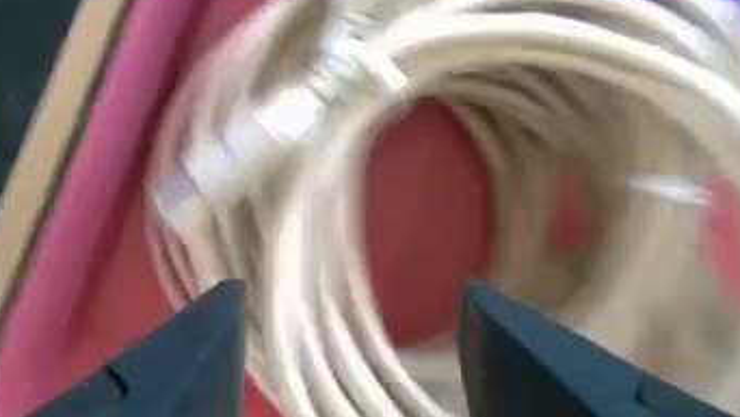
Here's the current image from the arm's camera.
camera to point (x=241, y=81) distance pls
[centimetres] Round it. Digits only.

17

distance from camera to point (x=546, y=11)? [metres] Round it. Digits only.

0.17

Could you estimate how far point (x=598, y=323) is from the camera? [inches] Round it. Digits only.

8

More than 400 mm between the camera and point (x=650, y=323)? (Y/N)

N

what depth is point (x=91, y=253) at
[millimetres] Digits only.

211

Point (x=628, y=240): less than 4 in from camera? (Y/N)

N

